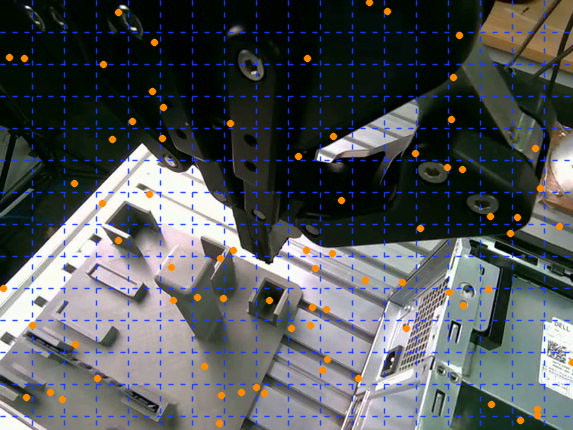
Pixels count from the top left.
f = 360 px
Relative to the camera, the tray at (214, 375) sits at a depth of 31.8 cm.
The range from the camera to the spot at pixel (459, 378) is 17.6 cm.
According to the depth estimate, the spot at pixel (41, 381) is 30.5 cm from the camera.
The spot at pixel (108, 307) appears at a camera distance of 34.1 cm.
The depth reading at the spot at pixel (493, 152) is 7.3 cm.
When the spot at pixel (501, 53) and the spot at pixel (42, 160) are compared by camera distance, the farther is the spot at pixel (42, 160).
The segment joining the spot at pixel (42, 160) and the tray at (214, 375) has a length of 127.4 cm.
